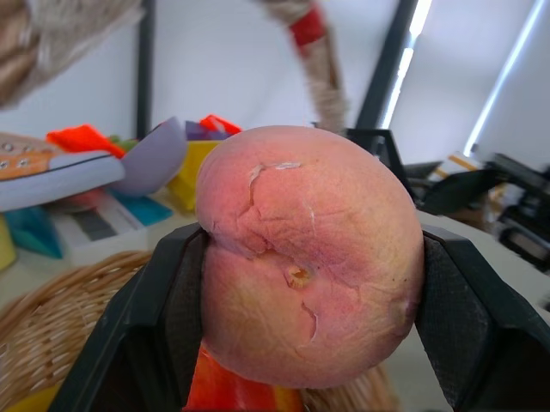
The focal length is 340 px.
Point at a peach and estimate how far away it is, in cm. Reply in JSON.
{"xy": [314, 259], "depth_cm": 7.4}
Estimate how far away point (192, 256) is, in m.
0.079
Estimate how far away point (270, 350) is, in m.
0.078
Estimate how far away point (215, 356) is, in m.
0.091
